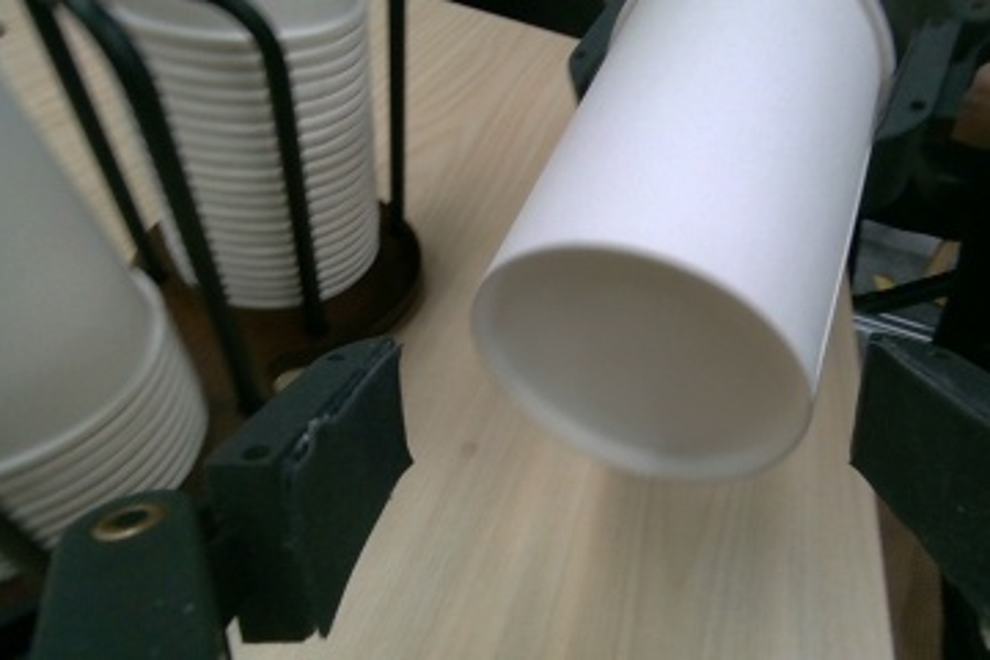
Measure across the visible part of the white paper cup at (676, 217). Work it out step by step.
Physical size ≈ 5.2 cm
Edge pixels: (536, 185), (841, 256)
Size in pixels = √((841 - 536)² + (256 - 185)²) = 313 px
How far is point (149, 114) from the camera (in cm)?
12.0
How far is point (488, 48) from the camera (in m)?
0.449
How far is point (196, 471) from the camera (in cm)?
17.3
